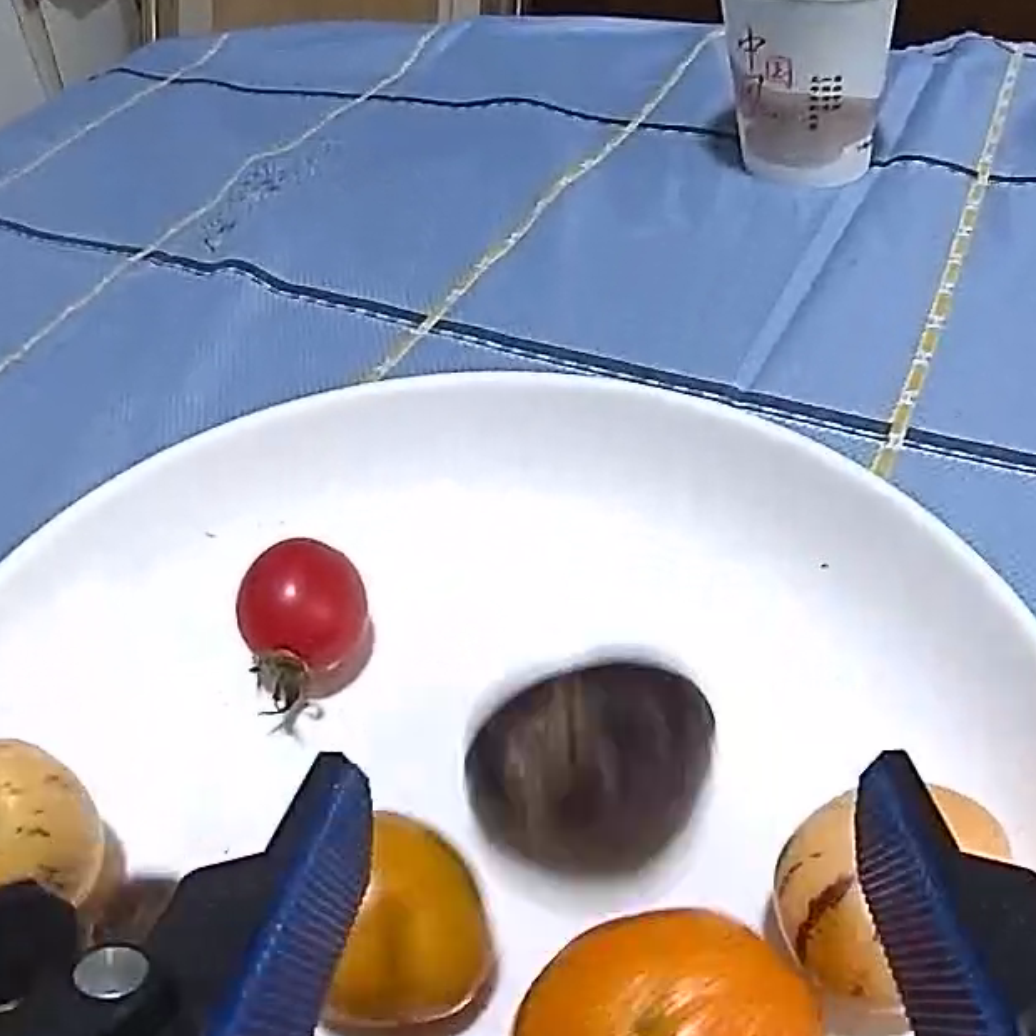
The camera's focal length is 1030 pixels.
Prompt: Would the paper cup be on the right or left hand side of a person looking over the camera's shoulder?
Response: right

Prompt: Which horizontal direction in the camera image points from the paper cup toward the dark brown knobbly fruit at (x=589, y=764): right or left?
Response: left

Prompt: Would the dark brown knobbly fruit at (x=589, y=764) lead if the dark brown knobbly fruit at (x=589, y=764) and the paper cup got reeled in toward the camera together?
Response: yes

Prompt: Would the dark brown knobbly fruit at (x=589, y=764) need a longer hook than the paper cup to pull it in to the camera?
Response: no

